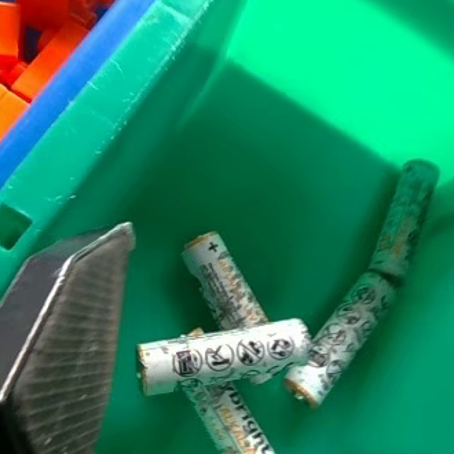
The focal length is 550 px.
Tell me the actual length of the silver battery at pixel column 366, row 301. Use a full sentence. The actual length of the silver battery at pixel column 366, row 301 is close to 51 mm.
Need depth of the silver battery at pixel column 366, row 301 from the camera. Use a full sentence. Along the camera's viewing axis, the silver battery at pixel column 366, row 301 is 187 mm out.
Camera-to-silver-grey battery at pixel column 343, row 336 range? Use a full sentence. From the lens, the silver-grey battery at pixel column 343, row 336 is about 180 mm away.
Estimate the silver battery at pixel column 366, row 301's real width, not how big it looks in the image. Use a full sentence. To grasp the silver battery at pixel column 366, row 301, the gripper must open about 13 mm.
